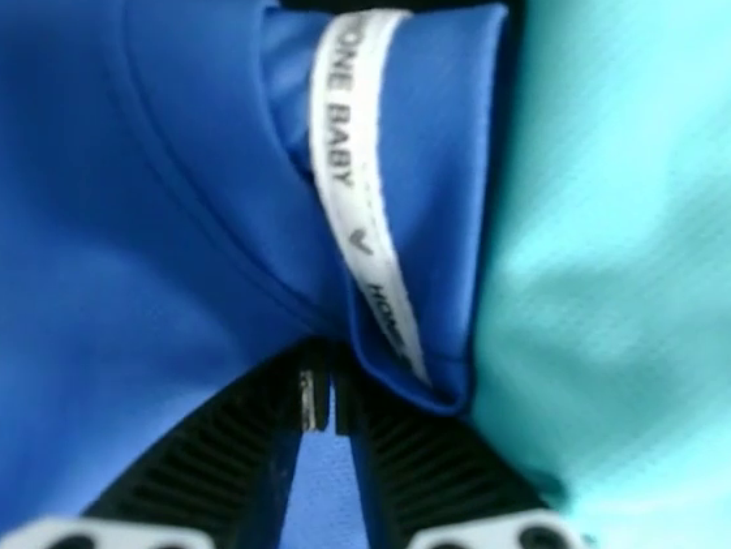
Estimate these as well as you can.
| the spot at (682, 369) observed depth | 80 mm |
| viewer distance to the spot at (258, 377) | 112 mm |
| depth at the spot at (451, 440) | 96 mm |
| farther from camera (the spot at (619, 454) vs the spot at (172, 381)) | The spot at (172, 381) |
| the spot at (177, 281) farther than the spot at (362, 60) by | 30 mm |
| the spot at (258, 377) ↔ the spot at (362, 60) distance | 60 mm |
